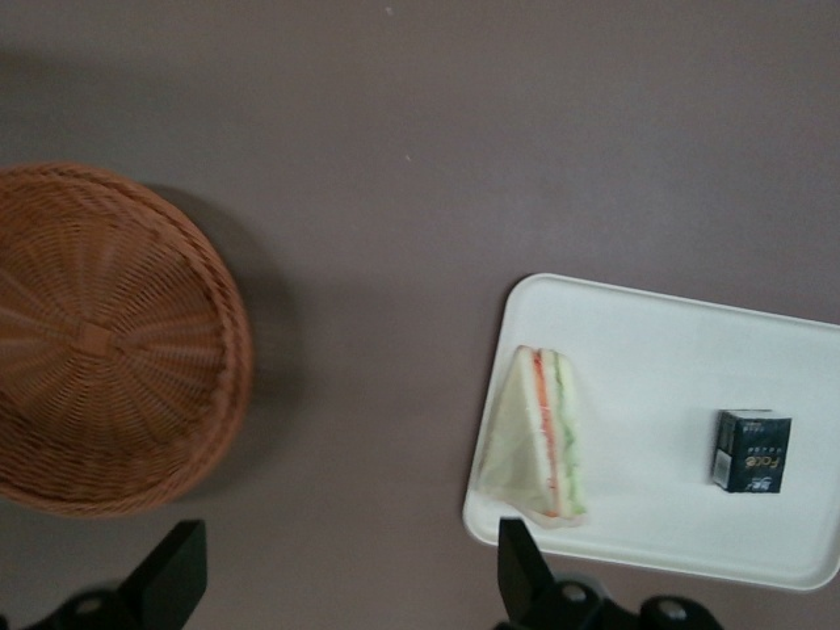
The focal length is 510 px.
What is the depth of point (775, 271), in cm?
46.1
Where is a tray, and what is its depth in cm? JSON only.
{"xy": [658, 355], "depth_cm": 47.1}
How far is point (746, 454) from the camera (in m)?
0.45
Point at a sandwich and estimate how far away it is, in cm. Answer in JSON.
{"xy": [538, 439], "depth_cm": 45.7}
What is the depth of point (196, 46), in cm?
43.1
